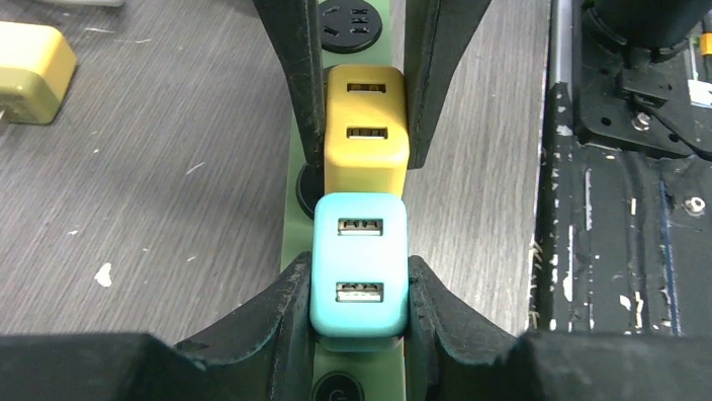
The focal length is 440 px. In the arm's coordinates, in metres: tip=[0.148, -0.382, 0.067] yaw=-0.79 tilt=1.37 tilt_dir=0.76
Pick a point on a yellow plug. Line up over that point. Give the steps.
Yellow plug: pixel (12, 66)
Going straight down, the gripper lands at: (357, 266)
Error right in the image ≈ -0.162 m
Error up in the image ≈ 0.103 m
Image right, in the arm's axes = (cos(yaw), sin(yaw)) = (cos(-0.79), sin(-0.79)) = (0.704, -0.710)
Image up, in the arm's axes = (-sin(yaw), cos(yaw)) = (0.710, 0.704)
Move = error right · image right + error up · image up = -0.162 · (0.704, -0.710) + 0.103 · (0.710, 0.704) = (-0.041, 0.188) m
Goal = tip + move = (0.148, -0.382) + (-0.041, 0.188) = (0.107, -0.194) m
Distance to move = √((-0.041)² + 0.188²) = 0.192 m
Lined up before moving (within 0.02 m)? 0.192 ≥ 0.02, so no
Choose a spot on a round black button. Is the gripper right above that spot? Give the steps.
Round black button: pixel (339, 397)
Going straight down, the gripper lands at: (357, 266)
Error right in the image ≈ -0.005 m
Error up in the image ≈ -0.040 m
Image right, in the arm's axes = (cos(yaw), sin(yaw)) = (cos(-0.79), sin(-0.79)) = (0.704, -0.710)
Image up, in the arm's axes = (-sin(yaw), cos(yaw)) = (0.710, 0.704)
Move = error right · image right + error up · image up = -0.005 · (0.704, -0.710) + (-0.040) · (0.710, 0.704) = (-0.032, -0.025) m
Goal = tip + move = (0.148, -0.382) + (-0.032, -0.025) = (0.116, -0.407) m
Distance to move = √((-0.032)² + (-0.025)²) = 0.041 m
Lined up (within 0.02 m)? 0.041 ≥ 0.02, so no
